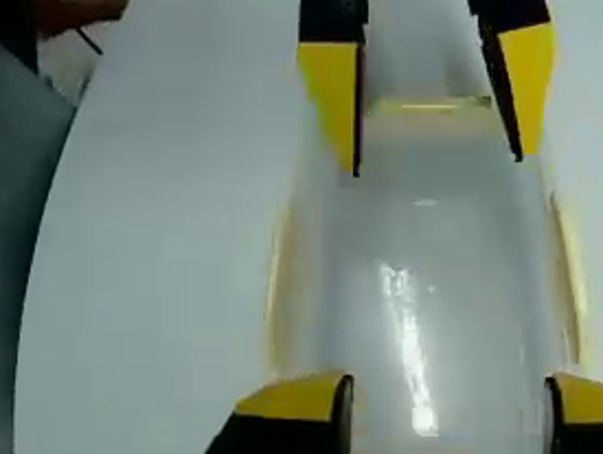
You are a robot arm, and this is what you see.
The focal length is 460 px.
Q1. Determine whether pixel (601, 117) is positioned at a distance of less than 50 centimeters from the camera. Return JSON.
A1. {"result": true}

Q2. Which is farther away in this picture, pixel (408, 393) or pixel (84, 117)? Return JSON.
A2. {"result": "pixel (84, 117)"}

Q3. What's the distance from my viewpoint to pixel (209, 139)? Report lengths in centimeters. No need to be exact. Return JSON.
A3. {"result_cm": 32}

Q4. From where the camera stands, is pixel (112, 393) or pixel (218, 47) closer? Return JSON.
A4. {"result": "pixel (112, 393)"}

Q5. Camera-to-pixel (152, 288) range? Report lengths in centimeters. No need to be exact. Return JSON.
A5. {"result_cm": 27}

